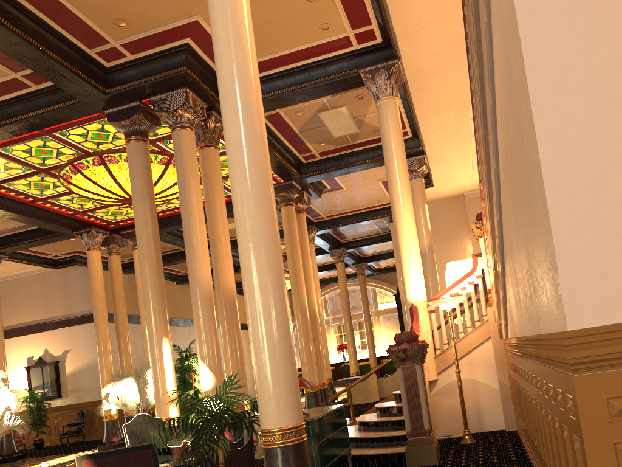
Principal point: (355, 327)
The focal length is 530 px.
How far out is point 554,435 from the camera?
3.36m

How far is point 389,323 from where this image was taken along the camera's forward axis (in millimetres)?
29491

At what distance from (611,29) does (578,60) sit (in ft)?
0.61

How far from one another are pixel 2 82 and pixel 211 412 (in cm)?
688

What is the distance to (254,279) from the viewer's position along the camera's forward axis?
164 inches

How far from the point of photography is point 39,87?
8042 mm

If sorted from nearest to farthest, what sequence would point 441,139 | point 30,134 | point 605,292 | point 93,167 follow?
point 605,292 → point 30,134 → point 93,167 → point 441,139

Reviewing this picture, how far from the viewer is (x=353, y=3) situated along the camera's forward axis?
726 cm

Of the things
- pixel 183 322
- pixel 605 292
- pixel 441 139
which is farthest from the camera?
pixel 183 322

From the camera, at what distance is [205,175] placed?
9027 millimetres

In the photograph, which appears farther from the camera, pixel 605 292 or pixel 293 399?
pixel 293 399

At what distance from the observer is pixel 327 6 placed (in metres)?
7.25

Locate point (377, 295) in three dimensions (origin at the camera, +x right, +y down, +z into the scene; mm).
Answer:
(1374, -1822, 29662)

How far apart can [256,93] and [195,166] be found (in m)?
4.33

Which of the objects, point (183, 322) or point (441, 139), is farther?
point (183, 322)

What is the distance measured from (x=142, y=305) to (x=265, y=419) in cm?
1180

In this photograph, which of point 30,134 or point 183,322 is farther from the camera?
point 183,322

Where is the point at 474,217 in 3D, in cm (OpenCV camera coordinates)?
(397, -363, 1749)

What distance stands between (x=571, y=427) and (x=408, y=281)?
5706 millimetres

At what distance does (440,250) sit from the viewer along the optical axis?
17.9 m

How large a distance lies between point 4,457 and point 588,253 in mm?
16629

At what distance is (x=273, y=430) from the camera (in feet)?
13.4

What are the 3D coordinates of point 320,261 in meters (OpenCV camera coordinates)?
(-1.56, -3.10, 24.87)
